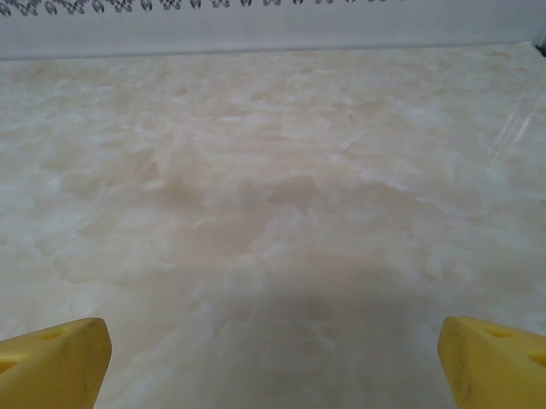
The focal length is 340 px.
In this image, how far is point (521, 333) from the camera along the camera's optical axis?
0.077 meters

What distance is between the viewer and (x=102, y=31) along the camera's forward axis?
41.9cm

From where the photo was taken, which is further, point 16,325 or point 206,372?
point 16,325

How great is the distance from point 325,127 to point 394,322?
17.1cm

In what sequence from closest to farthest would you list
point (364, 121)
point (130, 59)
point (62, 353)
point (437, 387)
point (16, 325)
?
1. point (62, 353)
2. point (437, 387)
3. point (16, 325)
4. point (364, 121)
5. point (130, 59)

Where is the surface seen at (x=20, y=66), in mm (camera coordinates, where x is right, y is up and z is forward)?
(-300, 169, 395)

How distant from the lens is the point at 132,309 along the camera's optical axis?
185mm

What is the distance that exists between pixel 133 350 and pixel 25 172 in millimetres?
190

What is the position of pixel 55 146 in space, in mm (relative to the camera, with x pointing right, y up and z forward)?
(-188, 54, 288)

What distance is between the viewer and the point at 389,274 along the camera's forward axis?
0.191 m

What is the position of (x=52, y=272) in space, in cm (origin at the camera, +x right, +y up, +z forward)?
(-13.6, -3.9, 20.4)

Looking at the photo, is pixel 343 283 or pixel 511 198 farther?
pixel 511 198

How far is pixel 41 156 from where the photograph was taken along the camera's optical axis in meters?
0.280

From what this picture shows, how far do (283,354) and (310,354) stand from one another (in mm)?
13

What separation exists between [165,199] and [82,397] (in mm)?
168

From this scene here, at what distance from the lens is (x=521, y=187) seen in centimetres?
22.9

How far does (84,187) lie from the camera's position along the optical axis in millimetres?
252

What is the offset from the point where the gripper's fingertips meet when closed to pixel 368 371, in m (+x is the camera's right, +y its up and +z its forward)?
(0.044, -0.042, 0.065)

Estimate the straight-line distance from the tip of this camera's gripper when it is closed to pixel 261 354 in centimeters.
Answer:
8.2

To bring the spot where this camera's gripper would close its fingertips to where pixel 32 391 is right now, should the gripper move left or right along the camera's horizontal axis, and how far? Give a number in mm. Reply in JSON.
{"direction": "left", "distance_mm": 49}

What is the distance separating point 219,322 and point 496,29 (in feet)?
1.493

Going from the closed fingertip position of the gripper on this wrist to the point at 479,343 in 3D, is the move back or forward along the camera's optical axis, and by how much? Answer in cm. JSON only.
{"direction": "back", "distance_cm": 1.7}

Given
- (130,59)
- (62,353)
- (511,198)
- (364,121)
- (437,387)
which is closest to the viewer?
(62,353)

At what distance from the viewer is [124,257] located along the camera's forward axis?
0.208m

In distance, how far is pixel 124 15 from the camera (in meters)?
0.405

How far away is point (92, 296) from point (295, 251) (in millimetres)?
121

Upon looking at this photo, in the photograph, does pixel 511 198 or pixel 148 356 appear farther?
pixel 511 198
